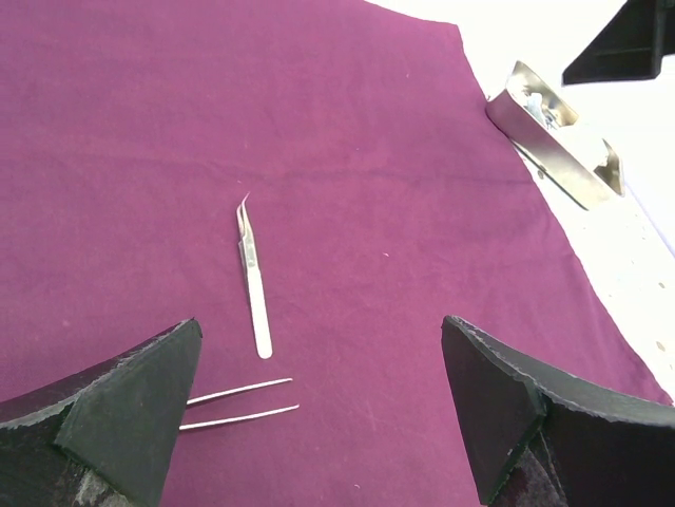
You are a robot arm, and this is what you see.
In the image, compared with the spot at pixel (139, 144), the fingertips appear lower.
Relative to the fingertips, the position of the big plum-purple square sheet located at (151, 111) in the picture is higher.
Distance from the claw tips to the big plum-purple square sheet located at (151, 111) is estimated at 0.243 m.
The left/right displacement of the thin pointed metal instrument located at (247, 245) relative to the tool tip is 0.058 m to the left.
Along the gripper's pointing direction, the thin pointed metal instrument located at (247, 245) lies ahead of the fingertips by 0.115 m.
